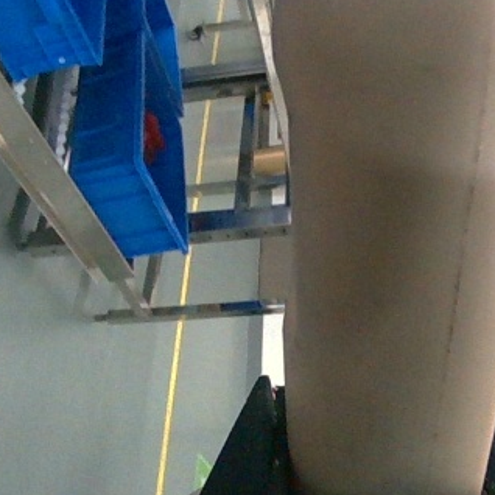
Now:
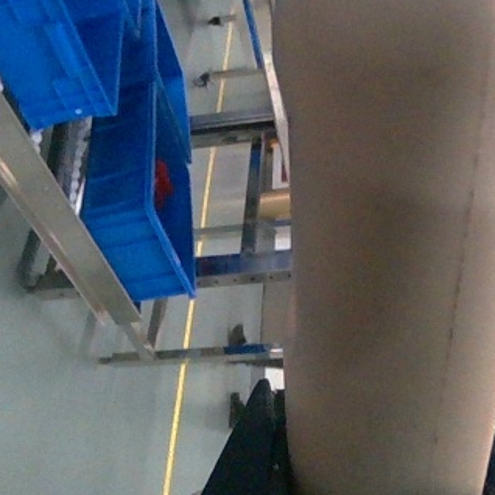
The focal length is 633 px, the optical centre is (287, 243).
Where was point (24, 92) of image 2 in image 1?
[3, 39]
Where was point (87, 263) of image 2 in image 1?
[78, 220]
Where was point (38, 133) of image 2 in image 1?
[20, 83]
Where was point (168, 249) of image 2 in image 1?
[160, 205]
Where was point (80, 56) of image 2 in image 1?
[60, 2]
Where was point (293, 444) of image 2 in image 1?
on the gripper
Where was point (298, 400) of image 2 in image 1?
on the gripper
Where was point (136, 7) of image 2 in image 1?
out of view
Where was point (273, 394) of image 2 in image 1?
on the gripper
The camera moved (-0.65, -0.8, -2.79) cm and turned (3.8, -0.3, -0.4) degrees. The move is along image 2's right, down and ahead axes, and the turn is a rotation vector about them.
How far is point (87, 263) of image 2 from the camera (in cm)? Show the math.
Same point in image 1: (78, 220)
Lens distortion: small
Corrected for the turn = (78, 220) rotated by (-3.8, 0.3, 0.4) degrees = (82, 261)
Disparity in x = 82 - 87 = -5 px, too small to triangulate
Depth by eye ~ 138.4 cm
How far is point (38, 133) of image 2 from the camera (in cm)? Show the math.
Same point in image 1: (20, 83)
Lens distortion: small
Corrected for the turn = (20, 83) rotated by (-3.8, 0.3, 0.4) degrees = (29, 125)
Disparity in x = 29 - 38 = -9 px, too small to triangulate
Depth by eye ~ 122.9 cm
